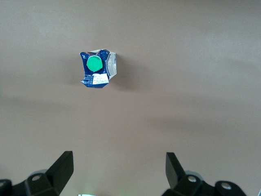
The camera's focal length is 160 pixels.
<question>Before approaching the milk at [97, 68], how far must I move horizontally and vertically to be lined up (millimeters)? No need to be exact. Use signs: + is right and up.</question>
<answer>-60, +103</answer>
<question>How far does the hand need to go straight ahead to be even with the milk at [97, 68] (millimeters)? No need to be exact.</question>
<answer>189</answer>
